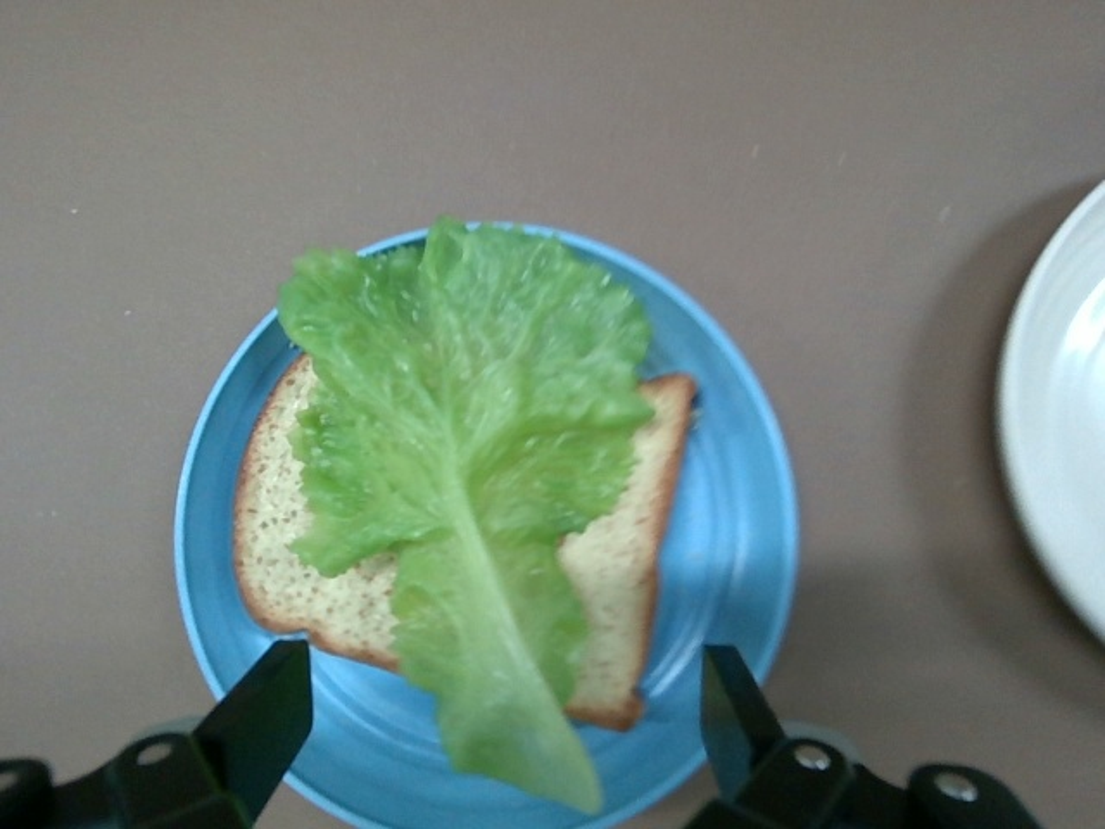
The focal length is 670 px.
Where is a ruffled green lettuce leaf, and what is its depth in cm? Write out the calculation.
Position in the image: (467, 430)
Opposite edges: (422, 687), (483, 225)
Span in the image = √((483 − 422)² + (687 − 225)²) = 466 px
Real span ≈ 13.4 cm
Depth = focal length × real span / span in the image = 670 × 13.4 / 466 = 19.3 cm
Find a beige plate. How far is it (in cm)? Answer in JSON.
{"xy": [1062, 417], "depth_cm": 21.8}
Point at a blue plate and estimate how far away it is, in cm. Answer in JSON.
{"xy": [726, 518], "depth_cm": 22.6}
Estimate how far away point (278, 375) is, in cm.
22.9
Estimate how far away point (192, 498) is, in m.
0.220
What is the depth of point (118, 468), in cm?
24.9
